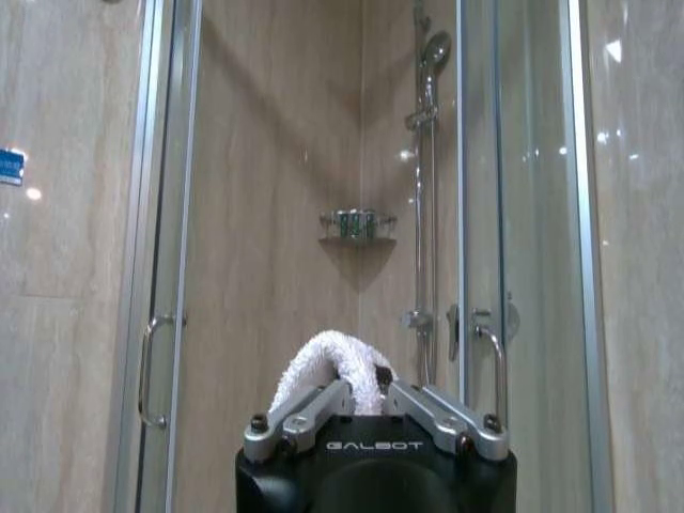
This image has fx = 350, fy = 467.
Q: Compare the depth of point (144, 138) and point (342, 68). Which is farther?
A) point (342, 68)
B) point (144, 138)
A: A
Q: Is point (364, 61) at less than 0.7 m from the camera?
A) No
B) Yes
A: A
Q: how far apart point (31, 430) and point (144, 138)
A) 0.65 m
B) 1.23 m
A: A
